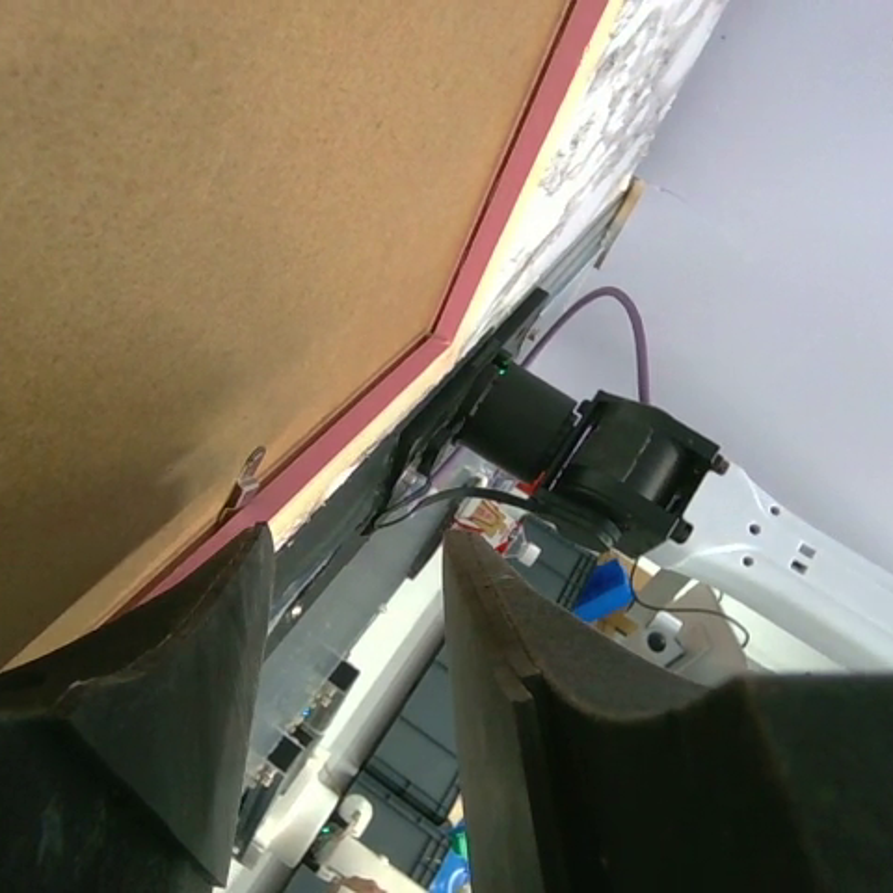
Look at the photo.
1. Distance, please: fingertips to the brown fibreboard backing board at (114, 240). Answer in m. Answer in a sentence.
Right now, the brown fibreboard backing board at (114, 240) is 0.084 meters from the gripper tips.
